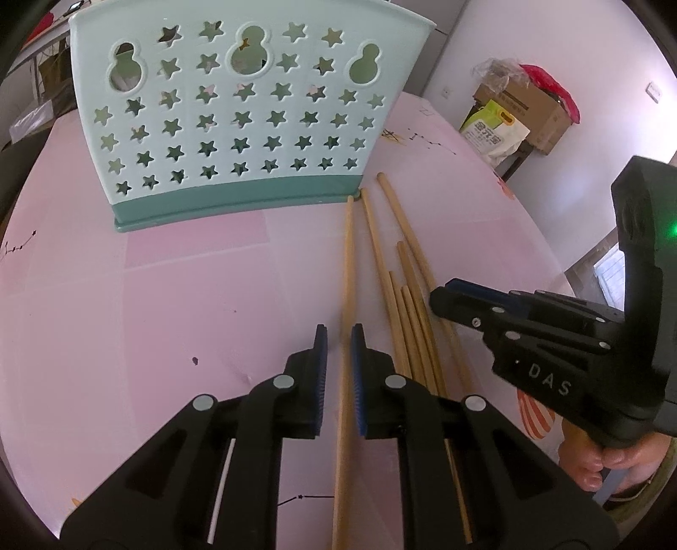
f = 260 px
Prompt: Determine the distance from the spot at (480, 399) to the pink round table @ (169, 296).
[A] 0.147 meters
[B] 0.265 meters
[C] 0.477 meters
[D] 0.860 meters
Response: A

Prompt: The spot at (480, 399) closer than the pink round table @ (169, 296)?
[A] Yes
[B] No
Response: A

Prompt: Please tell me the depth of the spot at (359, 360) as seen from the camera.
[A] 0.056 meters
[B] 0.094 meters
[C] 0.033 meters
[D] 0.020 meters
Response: B

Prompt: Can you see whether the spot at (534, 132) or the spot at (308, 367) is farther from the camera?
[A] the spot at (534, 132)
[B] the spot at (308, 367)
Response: A

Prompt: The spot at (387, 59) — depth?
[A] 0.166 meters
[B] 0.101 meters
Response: B

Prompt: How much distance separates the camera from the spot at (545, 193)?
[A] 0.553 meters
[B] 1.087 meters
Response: B

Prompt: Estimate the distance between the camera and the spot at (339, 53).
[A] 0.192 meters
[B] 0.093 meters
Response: B

